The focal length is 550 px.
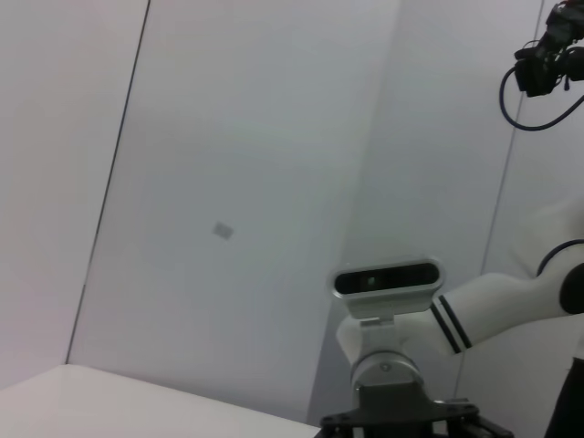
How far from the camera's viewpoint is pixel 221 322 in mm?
858

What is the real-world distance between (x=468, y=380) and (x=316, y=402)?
265 mm

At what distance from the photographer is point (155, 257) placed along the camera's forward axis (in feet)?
2.79

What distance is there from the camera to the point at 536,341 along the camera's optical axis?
943 mm

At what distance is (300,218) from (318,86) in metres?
0.21

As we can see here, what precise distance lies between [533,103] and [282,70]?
414 millimetres

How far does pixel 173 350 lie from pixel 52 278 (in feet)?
0.70

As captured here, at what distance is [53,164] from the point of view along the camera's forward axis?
68.0 centimetres

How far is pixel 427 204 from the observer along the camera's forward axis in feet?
2.92

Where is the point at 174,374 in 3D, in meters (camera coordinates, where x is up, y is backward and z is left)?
(-0.234, -0.853, 0.170)

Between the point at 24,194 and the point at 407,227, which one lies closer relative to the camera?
the point at 24,194

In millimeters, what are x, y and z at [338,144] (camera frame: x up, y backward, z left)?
(120, -869, -82)

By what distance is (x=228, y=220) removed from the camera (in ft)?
2.81

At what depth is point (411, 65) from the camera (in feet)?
2.90

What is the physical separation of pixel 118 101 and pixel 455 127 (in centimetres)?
52.2

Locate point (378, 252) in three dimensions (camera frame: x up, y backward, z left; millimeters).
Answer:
(-49, -885, -147)

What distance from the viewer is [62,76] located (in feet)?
2.15

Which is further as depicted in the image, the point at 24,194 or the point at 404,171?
the point at 404,171

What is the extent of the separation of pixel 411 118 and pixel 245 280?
0.37 m

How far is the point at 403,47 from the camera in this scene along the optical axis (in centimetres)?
88.2
